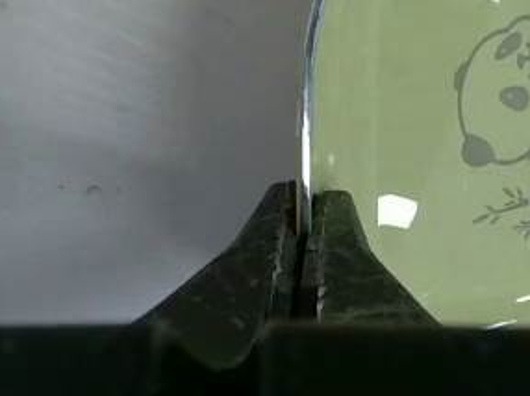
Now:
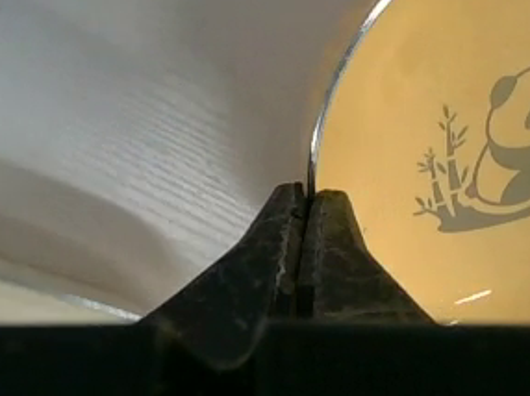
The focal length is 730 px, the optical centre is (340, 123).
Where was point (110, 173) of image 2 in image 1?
out of view
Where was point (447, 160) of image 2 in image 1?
moved
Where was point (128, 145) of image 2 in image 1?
out of view
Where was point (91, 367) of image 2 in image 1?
on the gripper
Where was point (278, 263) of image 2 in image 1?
on the gripper
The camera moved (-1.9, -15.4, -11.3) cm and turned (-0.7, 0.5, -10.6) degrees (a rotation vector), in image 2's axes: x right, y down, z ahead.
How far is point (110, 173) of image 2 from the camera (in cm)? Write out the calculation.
Match in image 1: out of view, so can't triangulate
Depth by eye: about 20.4 cm
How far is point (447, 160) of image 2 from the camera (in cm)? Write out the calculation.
Match in image 1: it moved, so can't triangulate
Depth by eye: about 19.3 cm
